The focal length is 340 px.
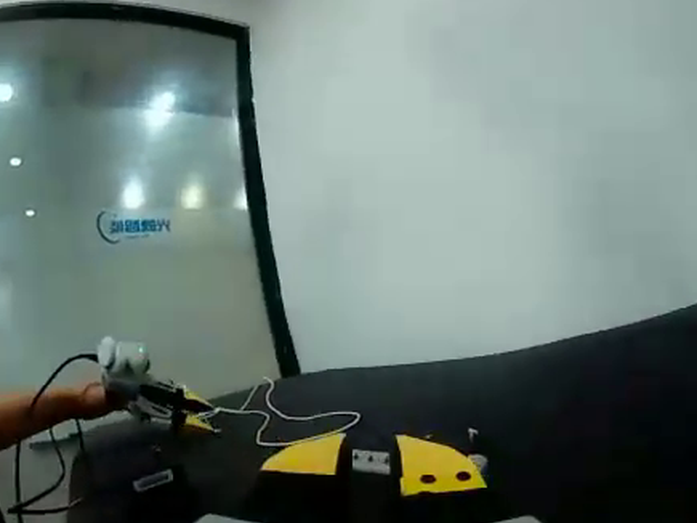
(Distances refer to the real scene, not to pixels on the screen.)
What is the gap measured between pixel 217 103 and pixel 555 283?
4.300ft

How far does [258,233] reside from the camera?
1.165 m

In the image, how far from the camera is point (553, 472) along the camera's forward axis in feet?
0.482

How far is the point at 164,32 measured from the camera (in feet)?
3.555

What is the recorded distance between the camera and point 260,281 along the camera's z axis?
3.758ft

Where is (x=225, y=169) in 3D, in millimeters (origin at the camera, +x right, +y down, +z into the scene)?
(-451, -337, 1147)

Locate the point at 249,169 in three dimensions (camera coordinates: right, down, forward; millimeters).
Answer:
(-375, -347, 1204)

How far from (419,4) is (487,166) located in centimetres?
48.3

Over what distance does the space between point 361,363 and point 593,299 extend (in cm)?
59.9

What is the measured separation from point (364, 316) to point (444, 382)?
38.7 cm

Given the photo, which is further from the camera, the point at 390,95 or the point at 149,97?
the point at 149,97

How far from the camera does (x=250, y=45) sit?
1314mm

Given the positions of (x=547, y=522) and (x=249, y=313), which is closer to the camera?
(x=547, y=522)

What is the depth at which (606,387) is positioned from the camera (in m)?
0.232

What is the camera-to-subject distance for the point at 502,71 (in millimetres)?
538

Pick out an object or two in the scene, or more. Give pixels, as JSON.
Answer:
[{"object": "black cord", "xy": [21, 453]}]

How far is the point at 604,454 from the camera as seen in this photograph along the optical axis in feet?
0.448

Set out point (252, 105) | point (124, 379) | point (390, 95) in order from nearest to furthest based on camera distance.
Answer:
1. point (124, 379)
2. point (390, 95)
3. point (252, 105)
